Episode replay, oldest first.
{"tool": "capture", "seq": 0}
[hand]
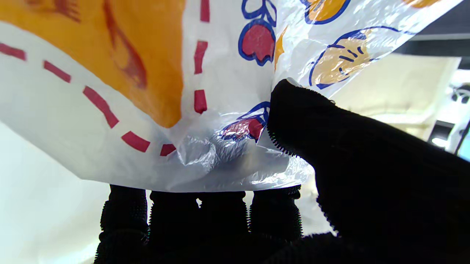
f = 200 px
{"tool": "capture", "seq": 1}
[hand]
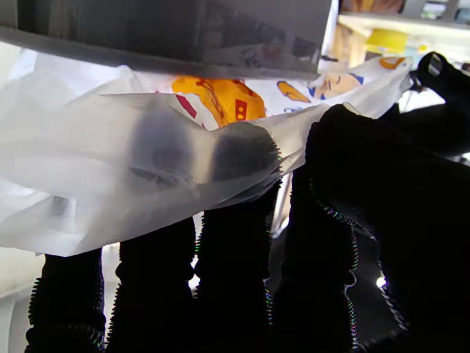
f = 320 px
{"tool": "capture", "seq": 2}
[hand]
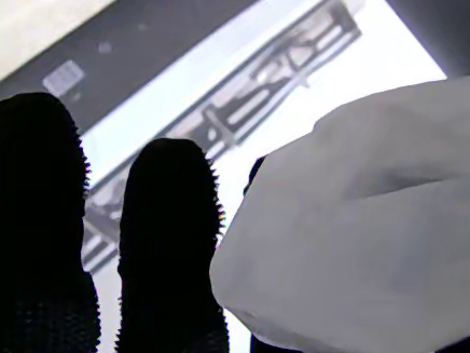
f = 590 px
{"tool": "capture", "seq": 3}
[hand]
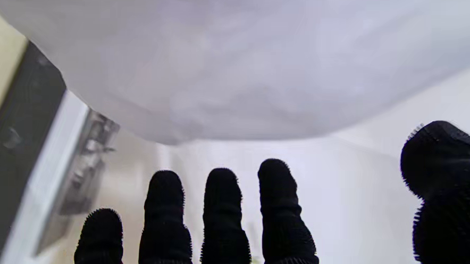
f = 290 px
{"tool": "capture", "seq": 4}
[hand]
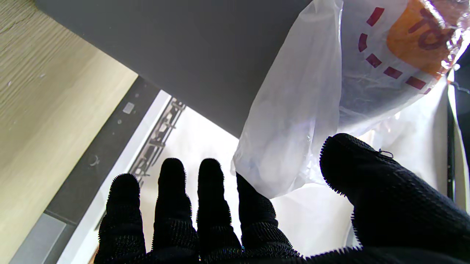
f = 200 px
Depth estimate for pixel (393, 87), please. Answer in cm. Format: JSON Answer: {"estimate_cm": 9.3}
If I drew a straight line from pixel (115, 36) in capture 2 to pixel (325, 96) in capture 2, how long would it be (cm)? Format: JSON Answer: {"estimate_cm": 16.7}
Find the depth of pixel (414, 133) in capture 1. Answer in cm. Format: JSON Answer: {"estimate_cm": 29.7}
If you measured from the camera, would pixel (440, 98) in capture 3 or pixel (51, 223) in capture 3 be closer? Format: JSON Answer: {"estimate": "pixel (51, 223) in capture 3"}
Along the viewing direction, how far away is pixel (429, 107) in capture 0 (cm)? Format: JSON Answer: {"estimate_cm": 81.6}
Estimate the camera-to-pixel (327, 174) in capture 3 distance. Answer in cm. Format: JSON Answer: {"estimate_cm": 35.6}
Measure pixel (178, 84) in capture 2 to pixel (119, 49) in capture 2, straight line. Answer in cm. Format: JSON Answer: {"estimate_cm": 5.0}
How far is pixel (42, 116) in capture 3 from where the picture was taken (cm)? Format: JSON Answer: {"estimate_cm": 35.0}
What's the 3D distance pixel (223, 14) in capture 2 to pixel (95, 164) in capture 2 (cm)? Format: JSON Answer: {"estimate_cm": 15.4}
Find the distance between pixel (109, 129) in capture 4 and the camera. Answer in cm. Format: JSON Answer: {"estimate_cm": 44.8}
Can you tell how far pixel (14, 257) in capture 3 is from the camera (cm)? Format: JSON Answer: {"estimate_cm": 32.5}
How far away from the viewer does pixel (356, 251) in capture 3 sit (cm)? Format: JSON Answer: {"estimate_cm": 33.5}
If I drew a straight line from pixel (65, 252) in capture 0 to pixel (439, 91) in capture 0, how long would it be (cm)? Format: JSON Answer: {"estimate_cm": 131.9}
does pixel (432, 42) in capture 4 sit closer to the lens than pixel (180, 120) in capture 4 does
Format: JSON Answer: {"estimate": true}
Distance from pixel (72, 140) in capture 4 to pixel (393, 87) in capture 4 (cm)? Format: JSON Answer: {"estimate_cm": 43.5}
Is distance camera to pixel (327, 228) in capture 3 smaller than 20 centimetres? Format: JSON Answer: {"estimate": false}
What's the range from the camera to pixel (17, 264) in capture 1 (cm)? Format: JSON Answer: {"estimate_cm": 51.7}
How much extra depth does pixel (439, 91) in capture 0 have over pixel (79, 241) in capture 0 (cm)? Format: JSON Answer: {"estimate_cm": 39.9}
